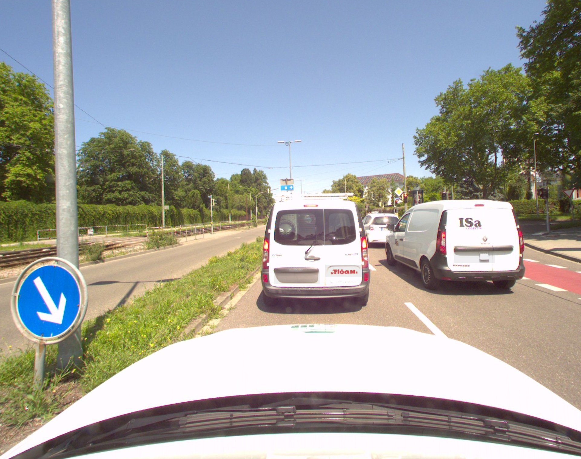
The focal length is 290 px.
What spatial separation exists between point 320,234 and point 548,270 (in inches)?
265

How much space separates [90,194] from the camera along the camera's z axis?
148 ft

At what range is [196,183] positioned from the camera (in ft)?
227

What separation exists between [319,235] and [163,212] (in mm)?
43513

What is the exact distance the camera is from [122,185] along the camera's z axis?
1656 inches

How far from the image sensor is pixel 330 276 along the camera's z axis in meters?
4.45

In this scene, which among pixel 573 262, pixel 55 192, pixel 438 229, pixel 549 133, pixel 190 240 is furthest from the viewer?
pixel 549 133

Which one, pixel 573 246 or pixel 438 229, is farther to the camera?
pixel 573 246

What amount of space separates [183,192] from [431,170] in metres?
43.4

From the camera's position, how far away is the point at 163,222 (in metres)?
43.6

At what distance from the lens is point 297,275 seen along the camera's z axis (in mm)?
4448

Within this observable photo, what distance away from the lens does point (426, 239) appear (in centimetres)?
577

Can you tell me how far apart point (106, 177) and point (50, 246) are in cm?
2594

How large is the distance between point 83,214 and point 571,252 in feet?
115

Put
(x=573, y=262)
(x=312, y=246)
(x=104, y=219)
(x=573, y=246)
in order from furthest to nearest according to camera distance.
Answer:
(x=104, y=219), (x=573, y=246), (x=573, y=262), (x=312, y=246)

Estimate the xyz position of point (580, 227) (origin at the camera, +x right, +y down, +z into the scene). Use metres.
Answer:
(20.91, -0.13, 19.75)

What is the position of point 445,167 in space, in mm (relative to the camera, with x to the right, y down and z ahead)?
(21452, -8437, 38798)

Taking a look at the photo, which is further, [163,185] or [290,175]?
[163,185]

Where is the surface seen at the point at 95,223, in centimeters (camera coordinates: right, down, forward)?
(-1930, -63, 3081)

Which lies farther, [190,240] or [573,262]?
[190,240]

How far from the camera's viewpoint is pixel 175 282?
6344mm

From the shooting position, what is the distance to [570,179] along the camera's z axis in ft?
64.3

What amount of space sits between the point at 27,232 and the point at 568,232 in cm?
3730
